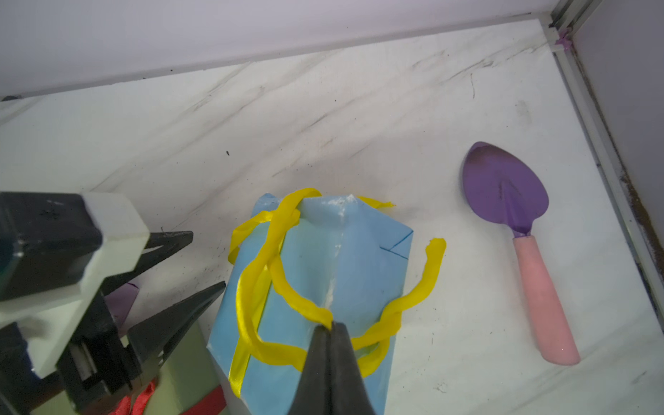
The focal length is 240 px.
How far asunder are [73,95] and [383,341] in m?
0.602

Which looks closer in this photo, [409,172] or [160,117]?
[409,172]

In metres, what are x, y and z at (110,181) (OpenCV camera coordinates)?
(-0.323, -0.035, 0.341)

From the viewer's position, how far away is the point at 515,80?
1.016 ft

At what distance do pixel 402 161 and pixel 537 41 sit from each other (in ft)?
0.797

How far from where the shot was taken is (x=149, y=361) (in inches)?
5.99

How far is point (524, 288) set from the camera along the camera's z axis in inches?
9.16

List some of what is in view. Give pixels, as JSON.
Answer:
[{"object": "light blue box", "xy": [323, 259]}, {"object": "loose yellow ribbon", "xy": [282, 285]}]

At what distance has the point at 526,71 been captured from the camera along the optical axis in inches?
12.25

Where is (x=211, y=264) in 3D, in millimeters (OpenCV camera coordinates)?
(-147, 64, 290)

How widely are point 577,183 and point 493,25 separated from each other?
235 mm

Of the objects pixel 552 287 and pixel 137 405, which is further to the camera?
pixel 552 287

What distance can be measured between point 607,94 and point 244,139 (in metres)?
0.486

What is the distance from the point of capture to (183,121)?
1.166 ft

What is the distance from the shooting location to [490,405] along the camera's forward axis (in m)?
0.224

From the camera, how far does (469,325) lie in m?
0.242

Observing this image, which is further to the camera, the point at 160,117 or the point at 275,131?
the point at 160,117

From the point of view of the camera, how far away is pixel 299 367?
100mm
